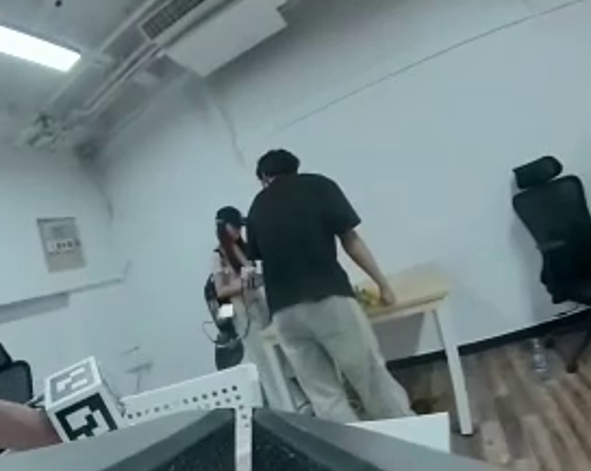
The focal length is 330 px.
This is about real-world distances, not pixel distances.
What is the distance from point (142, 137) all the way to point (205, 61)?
1.186 metres

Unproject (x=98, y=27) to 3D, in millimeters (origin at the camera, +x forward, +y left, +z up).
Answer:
(2214, 1594, 1805)

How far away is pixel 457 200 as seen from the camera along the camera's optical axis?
7.474 feet

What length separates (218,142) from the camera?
2.891 metres

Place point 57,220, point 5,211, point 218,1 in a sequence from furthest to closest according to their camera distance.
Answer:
point 57,220 > point 5,211 > point 218,1

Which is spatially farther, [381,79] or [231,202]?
[231,202]

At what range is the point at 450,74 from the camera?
7.323ft

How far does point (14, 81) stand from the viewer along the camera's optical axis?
2.093 meters

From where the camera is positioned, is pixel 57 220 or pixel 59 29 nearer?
pixel 59 29

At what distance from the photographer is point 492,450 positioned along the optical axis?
125.1 centimetres

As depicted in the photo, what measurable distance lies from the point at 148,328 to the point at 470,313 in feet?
10.056

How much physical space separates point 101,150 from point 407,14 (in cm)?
342.8

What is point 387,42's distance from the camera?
2.364m

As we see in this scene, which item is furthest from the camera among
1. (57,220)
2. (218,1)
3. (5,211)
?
(57,220)

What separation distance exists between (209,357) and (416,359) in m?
1.892

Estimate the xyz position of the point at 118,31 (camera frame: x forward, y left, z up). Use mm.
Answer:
(1945, 1223, 1503)

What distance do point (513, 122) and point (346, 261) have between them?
5.186 ft

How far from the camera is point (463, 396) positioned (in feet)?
4.675

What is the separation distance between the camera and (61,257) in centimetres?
271.2

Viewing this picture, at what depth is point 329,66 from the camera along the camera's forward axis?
2.535 m

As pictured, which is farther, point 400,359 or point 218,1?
point 400,359

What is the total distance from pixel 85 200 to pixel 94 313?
126.2 cm

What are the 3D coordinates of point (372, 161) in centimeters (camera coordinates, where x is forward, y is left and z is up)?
(246.7, -58.6, 55.5)
